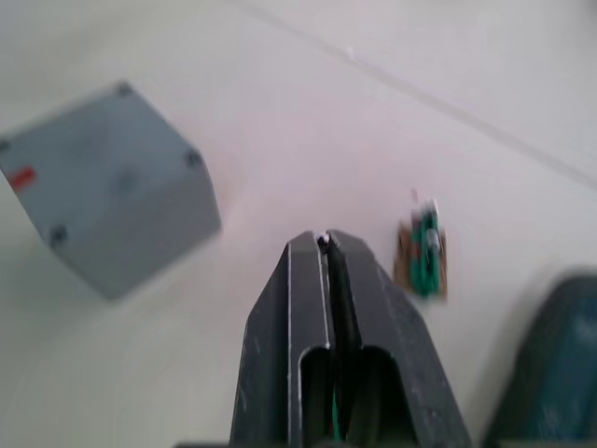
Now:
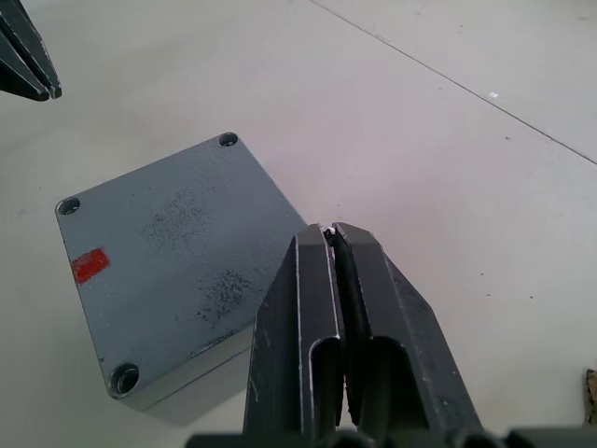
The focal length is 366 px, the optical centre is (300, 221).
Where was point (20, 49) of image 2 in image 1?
out of view
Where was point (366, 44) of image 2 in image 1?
[267, 22]
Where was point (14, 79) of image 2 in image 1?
out of view
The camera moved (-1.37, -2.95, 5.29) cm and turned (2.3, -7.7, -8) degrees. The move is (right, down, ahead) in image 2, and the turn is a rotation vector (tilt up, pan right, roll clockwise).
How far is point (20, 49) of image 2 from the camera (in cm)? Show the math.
Same point in image 1: out of view, so can't triangulate
Depth by eye ≈ 12.8 cm
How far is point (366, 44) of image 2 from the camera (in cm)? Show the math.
Same point in image 1: (267, 22)
Lens distortion: small
Without the rotation = (267, 22) rotated by (-2.3, 7.7, 8) degrees = (343, 41)
Disparity in x = 343 − 366 = -23 px
Pixels from centre = 343 − 300 = 43 px
Depth = (focal length × move right − pixels from centre × move ahead) ÷ disparity = (366 × (-1.37) − 43 × 5.29) ÷ (-23) = (-501.42 − 227.47) ÷ (-23) = -728.89 ÷ (-23) = 31.7 cm
